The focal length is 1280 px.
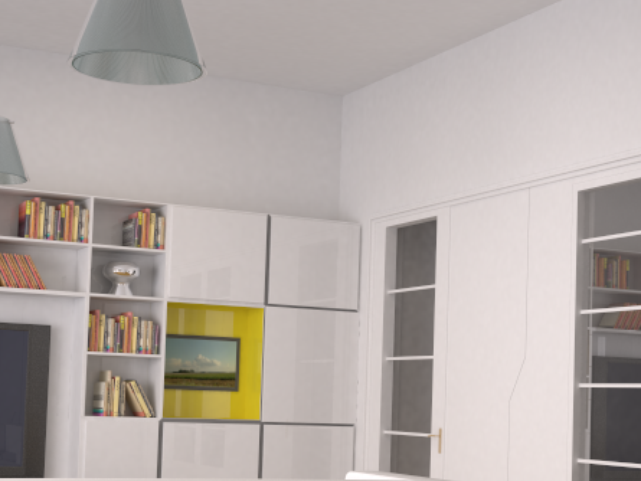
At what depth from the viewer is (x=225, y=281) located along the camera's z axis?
8877mm

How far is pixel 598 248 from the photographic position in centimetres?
696

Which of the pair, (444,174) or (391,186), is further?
(391,186)

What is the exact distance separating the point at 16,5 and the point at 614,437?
4349 mm

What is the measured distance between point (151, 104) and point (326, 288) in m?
1.81

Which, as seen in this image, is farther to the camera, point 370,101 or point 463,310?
point 370,101

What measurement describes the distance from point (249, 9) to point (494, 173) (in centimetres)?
179

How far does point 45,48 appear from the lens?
880 cm

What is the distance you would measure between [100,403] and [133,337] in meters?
0.50

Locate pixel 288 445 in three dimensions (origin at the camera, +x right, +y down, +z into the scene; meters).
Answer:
(-0.22, 1.45, 8.96)

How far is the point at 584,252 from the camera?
7.07 m

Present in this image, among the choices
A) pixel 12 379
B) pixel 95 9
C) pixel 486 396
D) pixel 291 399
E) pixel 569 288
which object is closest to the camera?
pixel 95 9

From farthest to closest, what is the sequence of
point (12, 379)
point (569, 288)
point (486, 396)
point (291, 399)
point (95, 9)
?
point (291, 399) > point (12, 379) > point (486, 396) > point (569, 288) > point (95, 9)

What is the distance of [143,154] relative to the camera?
9121mm

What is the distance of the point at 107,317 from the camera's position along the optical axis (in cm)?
855

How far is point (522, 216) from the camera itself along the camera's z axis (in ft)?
24.8

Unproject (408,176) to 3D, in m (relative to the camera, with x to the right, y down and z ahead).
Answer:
(0.61, -0.44, 8.84)

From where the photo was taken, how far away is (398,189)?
895cm

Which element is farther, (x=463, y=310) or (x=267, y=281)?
(x=267, y=281)

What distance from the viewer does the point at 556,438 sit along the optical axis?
7.06 m

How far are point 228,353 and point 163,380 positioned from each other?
0.67m

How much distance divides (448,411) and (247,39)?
274 cm

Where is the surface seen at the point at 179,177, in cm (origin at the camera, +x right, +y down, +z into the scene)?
(-101, -45, 922)
